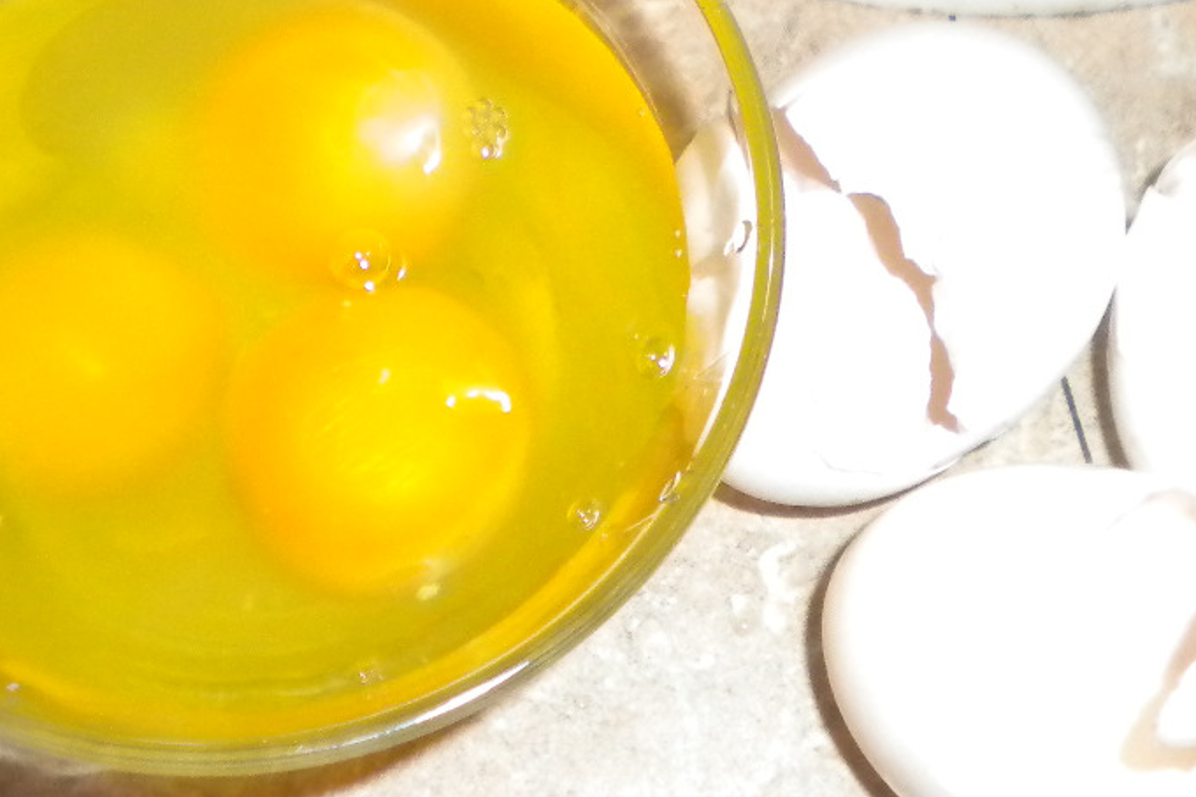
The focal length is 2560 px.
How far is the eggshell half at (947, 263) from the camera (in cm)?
28.0
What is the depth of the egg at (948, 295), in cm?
28.0
